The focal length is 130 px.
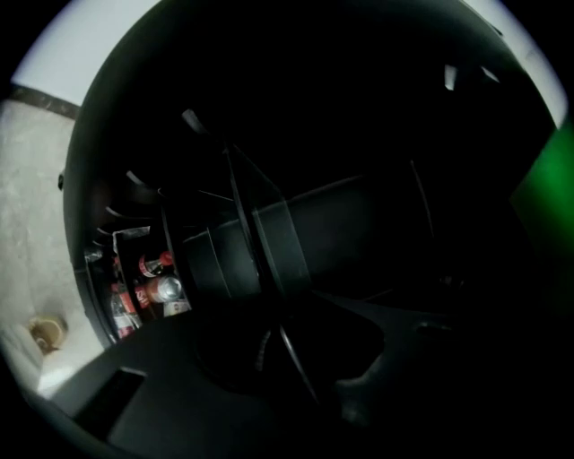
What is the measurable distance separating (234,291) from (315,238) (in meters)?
0.239

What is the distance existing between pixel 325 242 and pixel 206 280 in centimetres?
32.2

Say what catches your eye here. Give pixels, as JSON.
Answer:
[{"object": "thin shelf", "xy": [267, 242]}]

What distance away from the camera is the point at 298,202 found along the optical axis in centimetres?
28.9

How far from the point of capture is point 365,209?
26.3 centimetres

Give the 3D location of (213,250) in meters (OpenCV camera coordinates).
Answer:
(-0.190, 0.058, 0.317)

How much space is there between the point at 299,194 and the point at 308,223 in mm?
66

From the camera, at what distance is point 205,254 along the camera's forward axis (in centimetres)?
32.1

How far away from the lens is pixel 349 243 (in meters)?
0.271

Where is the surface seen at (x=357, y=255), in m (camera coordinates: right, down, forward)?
(0.150, 0.060, 0.268)

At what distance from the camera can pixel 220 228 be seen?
0.313 m

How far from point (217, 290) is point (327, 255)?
29.6cm

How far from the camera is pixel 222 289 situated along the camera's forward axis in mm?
316

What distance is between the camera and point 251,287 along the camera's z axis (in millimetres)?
304

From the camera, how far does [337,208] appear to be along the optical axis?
0.901 feet
